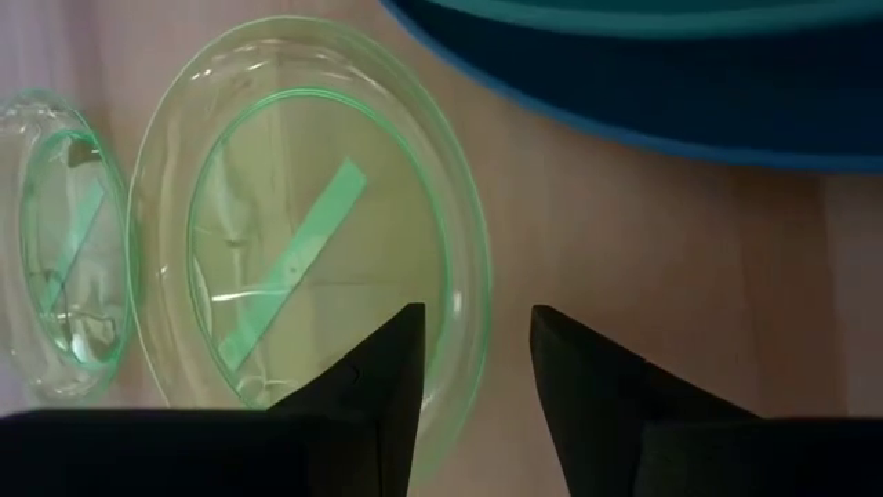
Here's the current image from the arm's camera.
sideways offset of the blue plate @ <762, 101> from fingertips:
Right: 5.2 centimeters
